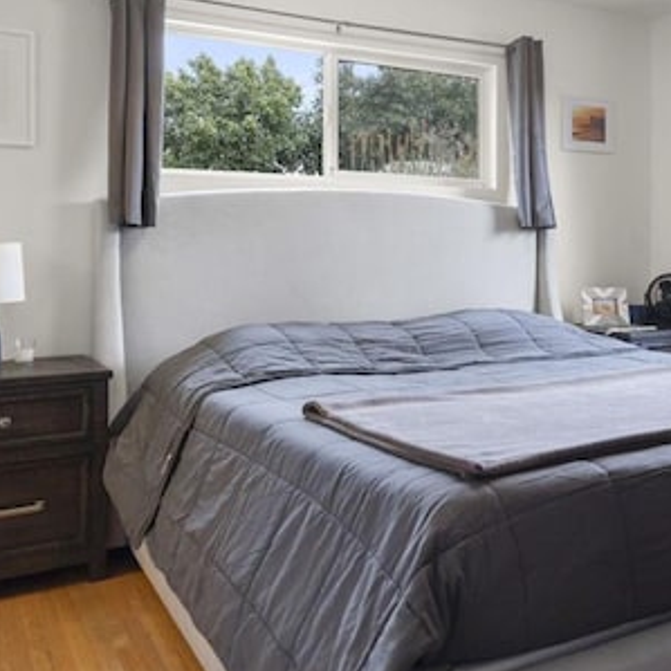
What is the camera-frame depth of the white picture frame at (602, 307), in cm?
416.8
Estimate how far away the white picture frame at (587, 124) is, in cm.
444.9
